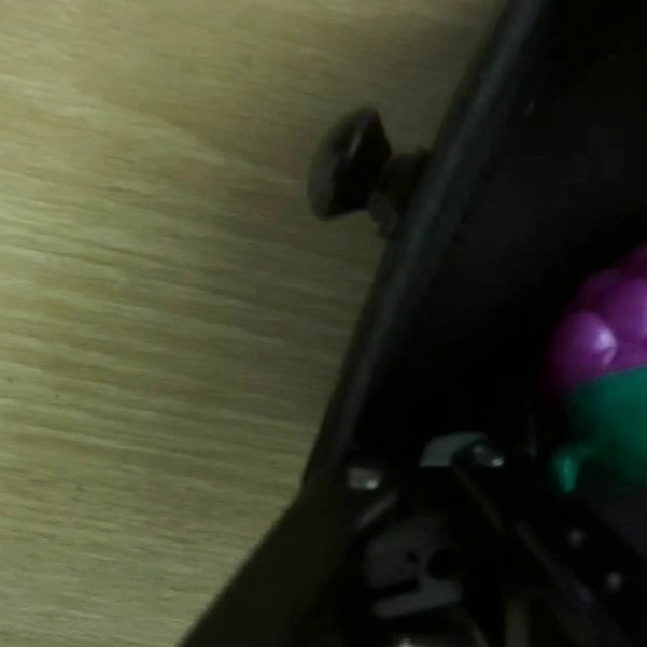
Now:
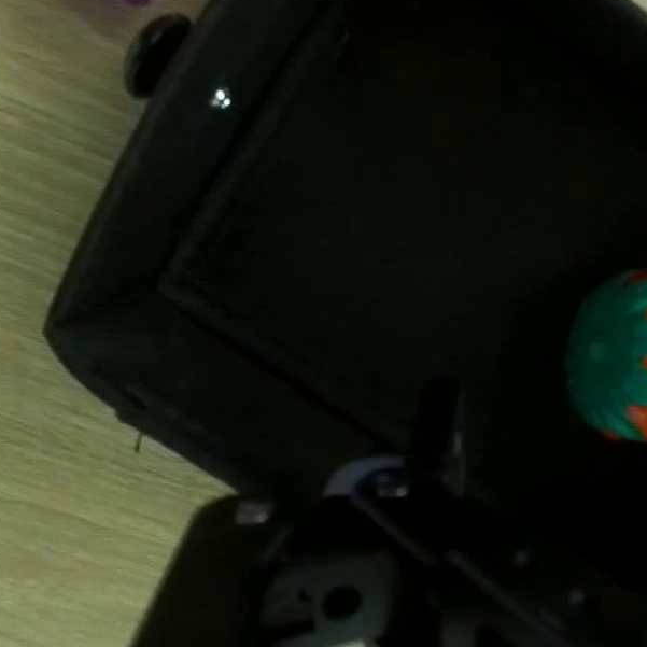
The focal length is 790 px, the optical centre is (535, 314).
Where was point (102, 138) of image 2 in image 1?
[233, 281]
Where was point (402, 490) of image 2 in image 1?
on the gripper
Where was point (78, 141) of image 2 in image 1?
[202, 291]
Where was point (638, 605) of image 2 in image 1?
on the gripper
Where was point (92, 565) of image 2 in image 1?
out of view
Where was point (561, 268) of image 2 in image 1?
out of view
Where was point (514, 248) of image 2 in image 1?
out of view
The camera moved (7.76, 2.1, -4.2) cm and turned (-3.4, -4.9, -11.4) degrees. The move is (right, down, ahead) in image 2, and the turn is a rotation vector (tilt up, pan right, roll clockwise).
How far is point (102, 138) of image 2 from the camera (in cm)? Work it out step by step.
Match in image 1: (233, 281)
Lens distortion: small
With the camera's turn undone = (233, 281) rotated by (3.4, 4.9, 11.4) degrees = (323, 184)
Parallax in x = 323 − 102 = 221 px
Pixels from centre = 323 − 535 = -212 px
Depth = (focal length × move right − pixels from centre × move ahead) / parallax = (790 × 7.76 − (-212) × (-4.2)) / 221 = (6130.4 − 890.4) / 221 = 5240 / 221 = 23.7 cm
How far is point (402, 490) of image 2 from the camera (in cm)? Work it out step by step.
Match in image 1: it moves with the camera, so can't triangulate
Depth ≈ 11.3 cm
